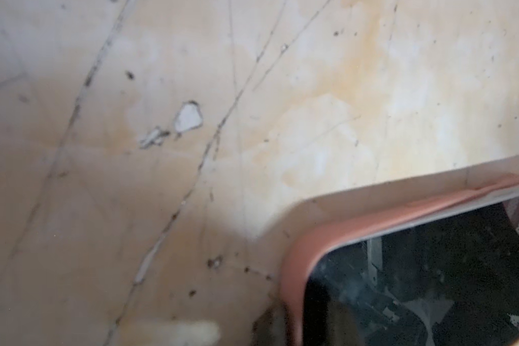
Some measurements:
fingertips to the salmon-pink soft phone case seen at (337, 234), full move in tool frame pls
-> right 1.0 centimeters, up 1.8 centimeters and forward 1.5 centimeters
